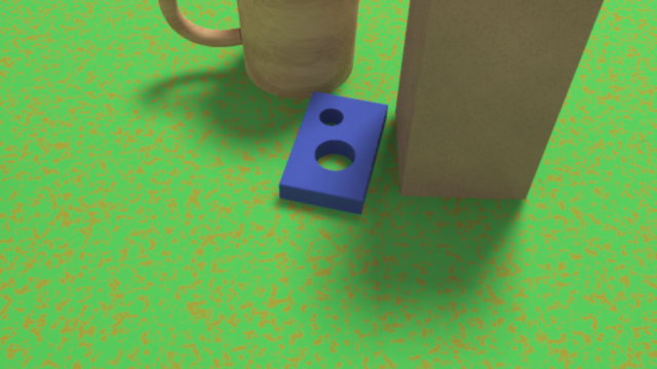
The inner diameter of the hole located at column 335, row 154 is 2.2 centimeters.
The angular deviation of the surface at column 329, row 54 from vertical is 1 deg.
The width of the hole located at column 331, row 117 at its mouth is 1.4 centimeters.
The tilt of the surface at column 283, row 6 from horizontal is 89 deg.
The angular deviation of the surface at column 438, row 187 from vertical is 0 deg.
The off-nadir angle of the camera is 39 deg.
